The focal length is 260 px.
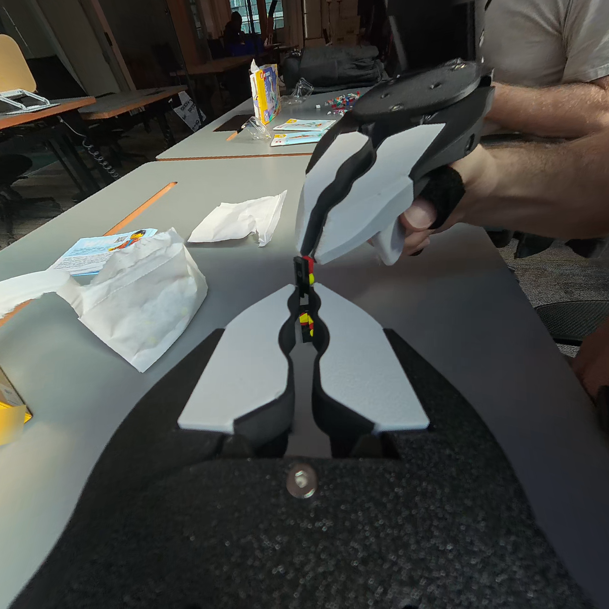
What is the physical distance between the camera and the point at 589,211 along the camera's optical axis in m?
0.229

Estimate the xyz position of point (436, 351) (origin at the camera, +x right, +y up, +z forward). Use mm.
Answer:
(119, -43, 230)

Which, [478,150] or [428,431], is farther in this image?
[478,150]

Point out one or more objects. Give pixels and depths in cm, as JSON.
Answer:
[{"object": "flat paper bag", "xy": [240, 217], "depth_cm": 39.6}, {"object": "leaflet", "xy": [99, 247], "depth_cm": 40.3}, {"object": "grey table", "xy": [428, 329], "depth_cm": 24.7}, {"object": "torn white paper bag", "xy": [141, 296], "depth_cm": 22.5}]

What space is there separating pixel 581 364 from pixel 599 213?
13.7 cm

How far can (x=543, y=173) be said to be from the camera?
20.7 cm

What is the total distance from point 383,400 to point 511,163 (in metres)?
0.234

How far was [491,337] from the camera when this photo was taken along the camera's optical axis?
0.774 feet

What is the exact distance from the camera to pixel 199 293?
0.282m

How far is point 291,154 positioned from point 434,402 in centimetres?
72.5

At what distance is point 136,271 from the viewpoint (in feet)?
0.690

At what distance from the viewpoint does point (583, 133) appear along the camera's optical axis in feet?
1.707

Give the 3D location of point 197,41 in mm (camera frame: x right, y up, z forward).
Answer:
(-1863, 4574, 4447)

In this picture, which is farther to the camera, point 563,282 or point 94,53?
point 94,53

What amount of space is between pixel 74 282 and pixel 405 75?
0.882 ft

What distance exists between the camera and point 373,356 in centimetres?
8.3

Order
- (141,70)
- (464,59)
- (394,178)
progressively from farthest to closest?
(141,70)
(464,59)
(394,178)

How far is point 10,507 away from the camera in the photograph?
173mm
